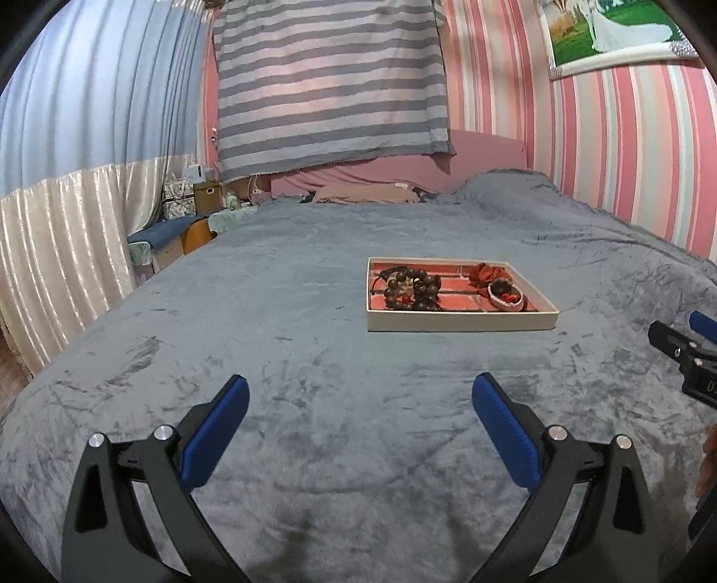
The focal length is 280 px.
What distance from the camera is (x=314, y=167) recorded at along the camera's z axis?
184.0 cm

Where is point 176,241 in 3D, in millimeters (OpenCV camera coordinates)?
(-1288, -369, 1615)

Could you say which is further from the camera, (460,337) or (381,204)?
(381,204)

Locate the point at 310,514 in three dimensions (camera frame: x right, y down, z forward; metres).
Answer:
(-0.039, 0.175, 0.166)

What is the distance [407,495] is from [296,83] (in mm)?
2229

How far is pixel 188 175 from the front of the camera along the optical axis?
181.6cm

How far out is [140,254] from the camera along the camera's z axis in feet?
4.224

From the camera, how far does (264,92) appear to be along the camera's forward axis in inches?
61.44

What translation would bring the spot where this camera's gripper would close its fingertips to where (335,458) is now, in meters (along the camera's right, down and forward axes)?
(-0.021, 0.115, 0.088)

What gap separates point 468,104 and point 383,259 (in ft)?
6.407

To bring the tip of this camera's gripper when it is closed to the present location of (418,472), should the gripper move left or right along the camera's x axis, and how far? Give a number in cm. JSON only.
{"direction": "right", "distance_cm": 5.1}

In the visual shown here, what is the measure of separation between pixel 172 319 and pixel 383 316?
38.5cm

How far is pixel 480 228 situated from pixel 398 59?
1.479 meters

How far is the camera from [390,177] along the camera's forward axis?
1853 millimetres

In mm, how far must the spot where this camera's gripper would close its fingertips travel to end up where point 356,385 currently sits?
190

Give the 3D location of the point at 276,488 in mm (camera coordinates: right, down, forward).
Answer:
(-71, 167, 186)

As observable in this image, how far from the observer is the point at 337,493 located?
186 millimetres

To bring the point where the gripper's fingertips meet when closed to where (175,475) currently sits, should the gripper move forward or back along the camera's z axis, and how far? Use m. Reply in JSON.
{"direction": "back", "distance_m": 0.083}

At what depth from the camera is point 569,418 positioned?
226 millimetres

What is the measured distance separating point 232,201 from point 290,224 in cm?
124.2

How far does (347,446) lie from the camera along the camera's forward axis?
0.231m

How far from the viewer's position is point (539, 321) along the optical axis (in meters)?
0.388

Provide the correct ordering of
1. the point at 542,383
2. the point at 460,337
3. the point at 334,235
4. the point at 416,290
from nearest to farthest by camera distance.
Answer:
1. the point at 542,383
2. the point at 460,337
3. the point at 416,290
4. the point at 334,235

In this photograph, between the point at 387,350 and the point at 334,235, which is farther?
the point at 334,235

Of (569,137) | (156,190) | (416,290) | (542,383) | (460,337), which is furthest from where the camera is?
(156,190)

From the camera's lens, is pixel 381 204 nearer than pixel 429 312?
No

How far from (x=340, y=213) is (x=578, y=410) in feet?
4.024
